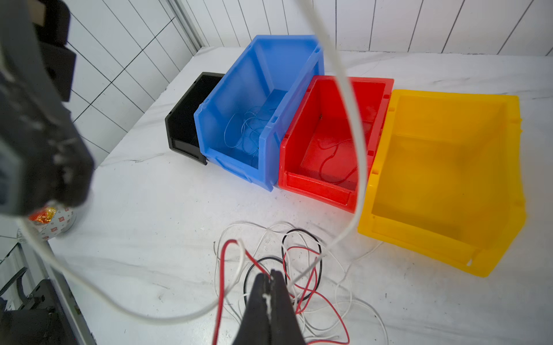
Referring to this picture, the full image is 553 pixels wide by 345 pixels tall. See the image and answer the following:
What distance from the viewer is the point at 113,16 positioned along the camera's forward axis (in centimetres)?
53.2

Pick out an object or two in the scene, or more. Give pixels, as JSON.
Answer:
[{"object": "red cable", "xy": [255, 262]}]

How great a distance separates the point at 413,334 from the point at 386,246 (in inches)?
3.37

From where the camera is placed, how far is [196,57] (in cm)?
69.3

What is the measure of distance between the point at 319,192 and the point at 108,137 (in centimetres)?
67.0

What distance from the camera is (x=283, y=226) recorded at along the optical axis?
1.003ft

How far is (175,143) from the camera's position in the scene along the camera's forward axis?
0.434 meters

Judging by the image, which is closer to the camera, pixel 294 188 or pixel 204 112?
pixel 294 188

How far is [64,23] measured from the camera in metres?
0.072

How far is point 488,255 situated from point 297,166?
0.769 feet

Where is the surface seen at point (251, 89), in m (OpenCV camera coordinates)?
(-0.036, -0.163, 0.404)

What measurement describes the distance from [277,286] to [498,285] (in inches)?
10.95

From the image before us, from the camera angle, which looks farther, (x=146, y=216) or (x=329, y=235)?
(x=146, y=216)

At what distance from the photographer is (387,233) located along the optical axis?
0.227 metres

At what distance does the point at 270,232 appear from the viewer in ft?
1.011

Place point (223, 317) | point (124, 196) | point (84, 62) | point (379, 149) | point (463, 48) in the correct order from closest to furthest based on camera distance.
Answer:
point (379, 149) < point (223, 317) < point (463, 48) < point (124, 196) < point (84, 62)

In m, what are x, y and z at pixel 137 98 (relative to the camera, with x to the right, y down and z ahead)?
(-0.432, -0.230, 0.638)

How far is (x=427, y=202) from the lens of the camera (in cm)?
25.8
